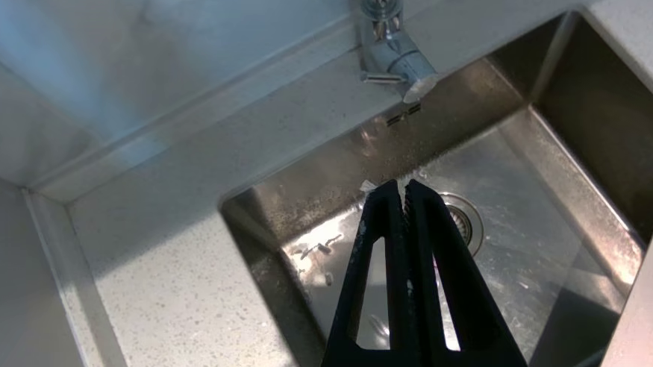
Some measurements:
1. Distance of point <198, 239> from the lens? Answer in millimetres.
approximately 577 millimeters
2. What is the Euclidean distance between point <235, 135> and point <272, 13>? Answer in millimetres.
approximately 161 millimeters
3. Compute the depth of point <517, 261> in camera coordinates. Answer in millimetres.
approximately 713 millimeters
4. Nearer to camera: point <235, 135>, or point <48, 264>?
point <48, 264>
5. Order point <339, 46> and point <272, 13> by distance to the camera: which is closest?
point <272, 13>
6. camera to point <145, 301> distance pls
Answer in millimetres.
approximately 551 millimeters
